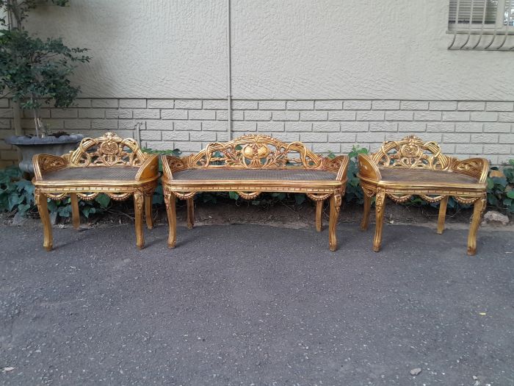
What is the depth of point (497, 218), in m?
4.594
